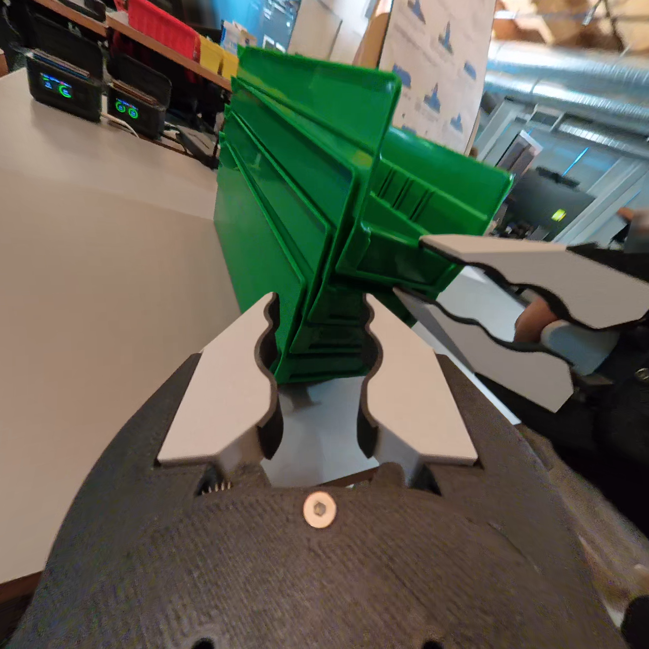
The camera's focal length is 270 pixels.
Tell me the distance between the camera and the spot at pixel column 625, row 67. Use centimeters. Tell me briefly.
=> It's about 355 centimetres away.
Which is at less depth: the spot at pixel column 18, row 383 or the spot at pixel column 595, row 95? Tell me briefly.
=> Closer: the spot at pixel column 18, row 383
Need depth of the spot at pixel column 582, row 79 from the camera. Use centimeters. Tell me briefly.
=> Depth: 407 centimetres.
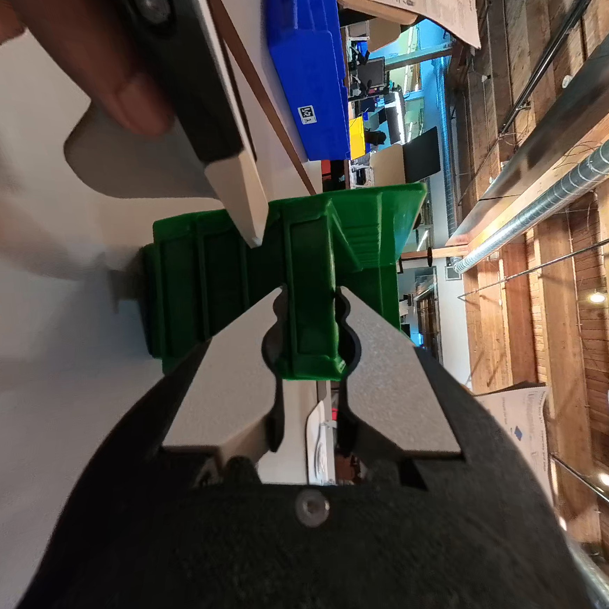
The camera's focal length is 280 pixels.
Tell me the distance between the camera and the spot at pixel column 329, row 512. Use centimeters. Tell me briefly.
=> It's about 5 centimetres away.
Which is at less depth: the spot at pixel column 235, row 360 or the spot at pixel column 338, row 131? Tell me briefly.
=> Closer: the spot at pixel column 235, row 360
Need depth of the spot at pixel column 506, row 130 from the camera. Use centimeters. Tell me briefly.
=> Depth: 455 centimetres.
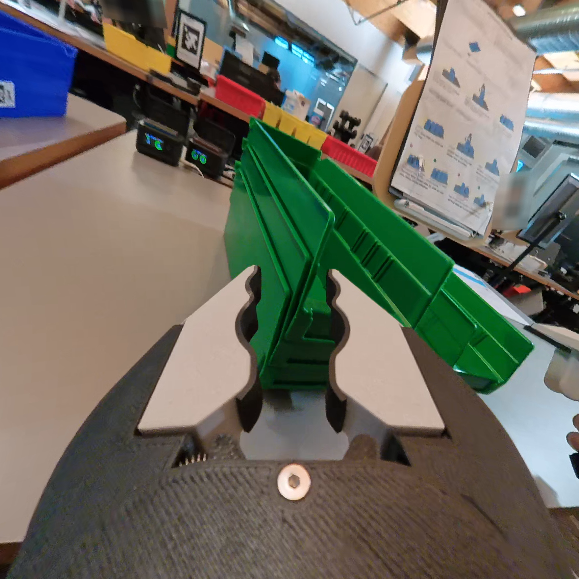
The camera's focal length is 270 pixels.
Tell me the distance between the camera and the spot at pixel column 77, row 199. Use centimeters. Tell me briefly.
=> It's about 33 centimetres away.
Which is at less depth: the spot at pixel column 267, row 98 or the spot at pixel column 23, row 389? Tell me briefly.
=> Closer: the spot at pixel column 23, row 389
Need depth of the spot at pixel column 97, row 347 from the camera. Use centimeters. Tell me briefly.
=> Depth: 20 centimetres.
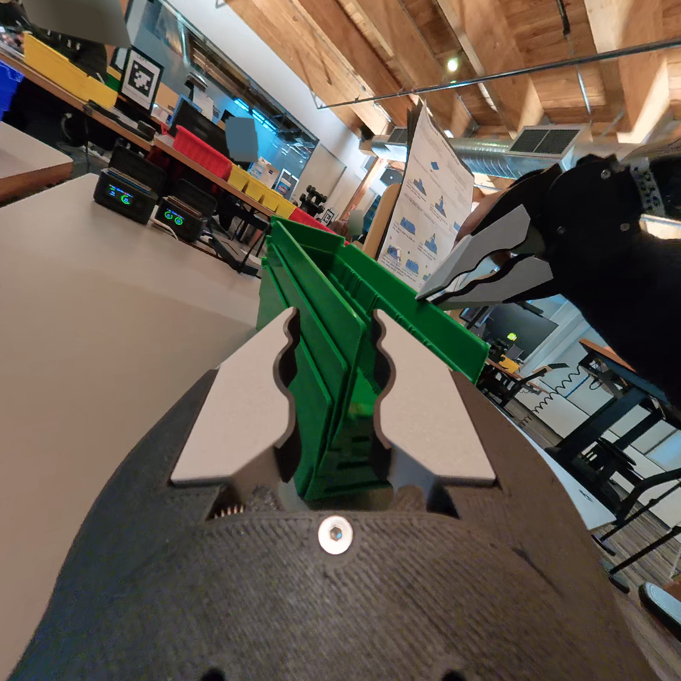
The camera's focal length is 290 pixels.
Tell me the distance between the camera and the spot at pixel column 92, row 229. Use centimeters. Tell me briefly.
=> It's about 38 centimetres away.
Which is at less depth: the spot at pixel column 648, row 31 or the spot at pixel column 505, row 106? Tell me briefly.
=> Closer: the spot at pixel column 648, row 31
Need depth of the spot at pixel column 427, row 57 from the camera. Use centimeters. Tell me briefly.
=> Depth: 381 centimetres.
